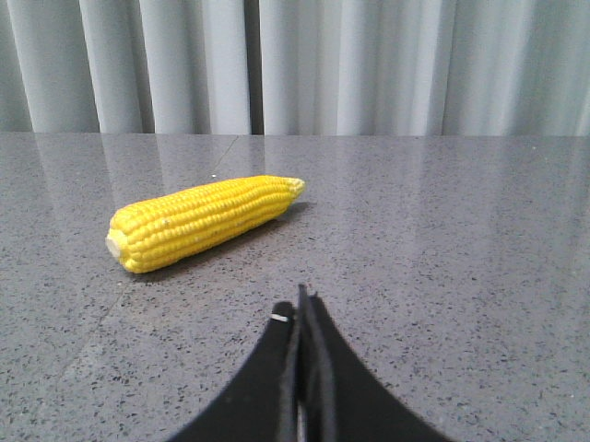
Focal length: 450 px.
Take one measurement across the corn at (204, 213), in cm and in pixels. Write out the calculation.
Real span ≈ 4.8 cm
Edge pixels: (197, 186), (214, 245)
Span in pixels = √((214 − 197)² + (245 − 186)²) = 61 px
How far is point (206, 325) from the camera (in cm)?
26.7
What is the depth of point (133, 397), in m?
0.217
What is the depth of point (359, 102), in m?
0.678
